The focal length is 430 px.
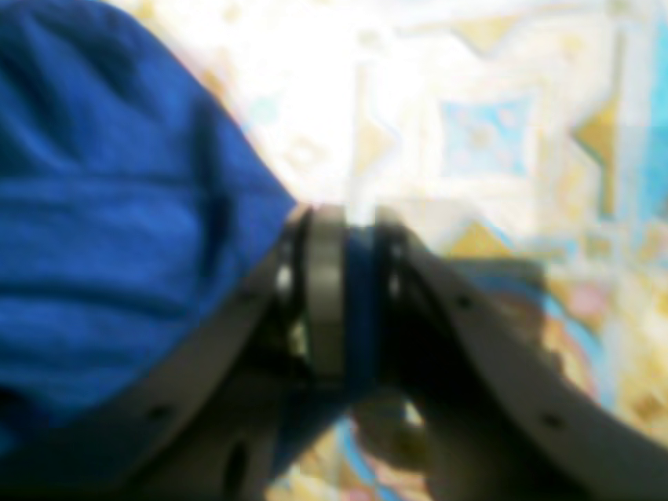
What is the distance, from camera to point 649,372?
12.6cm

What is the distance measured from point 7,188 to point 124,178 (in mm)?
45

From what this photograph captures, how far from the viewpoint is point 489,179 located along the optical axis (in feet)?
0.444

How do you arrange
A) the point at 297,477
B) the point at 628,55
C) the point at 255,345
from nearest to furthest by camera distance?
1. the point at 255,345
2. the point at 628,55
3. the point at 297,477

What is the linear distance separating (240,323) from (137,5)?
145 mm

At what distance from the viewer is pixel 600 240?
0.128 metres

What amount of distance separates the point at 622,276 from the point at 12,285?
203 mm

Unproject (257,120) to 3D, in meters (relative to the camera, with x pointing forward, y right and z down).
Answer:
(0.152, -0.026, -0.045)

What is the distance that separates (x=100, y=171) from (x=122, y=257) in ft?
0.101

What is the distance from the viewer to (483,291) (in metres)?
0.136

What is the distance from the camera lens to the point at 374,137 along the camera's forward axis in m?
0.144

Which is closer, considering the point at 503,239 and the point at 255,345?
the point at 255,345

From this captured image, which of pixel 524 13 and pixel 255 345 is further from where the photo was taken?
pixel 524 13

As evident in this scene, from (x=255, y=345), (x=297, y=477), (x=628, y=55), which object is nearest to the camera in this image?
(x=255, y=345)

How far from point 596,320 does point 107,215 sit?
16.2 centimetres

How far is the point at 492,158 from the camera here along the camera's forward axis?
13.5 centimetres

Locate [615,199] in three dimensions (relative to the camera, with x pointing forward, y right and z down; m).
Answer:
(0.127, 0.085, -0.016)

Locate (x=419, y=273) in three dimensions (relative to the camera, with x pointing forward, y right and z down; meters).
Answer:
(0.090, 0.018, 0.005)

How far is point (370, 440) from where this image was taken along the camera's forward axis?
0.145 meters

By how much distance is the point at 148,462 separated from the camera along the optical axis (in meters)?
0.048

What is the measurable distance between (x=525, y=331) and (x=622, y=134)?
6.6 cm

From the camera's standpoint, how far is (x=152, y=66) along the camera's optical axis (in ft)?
0.488
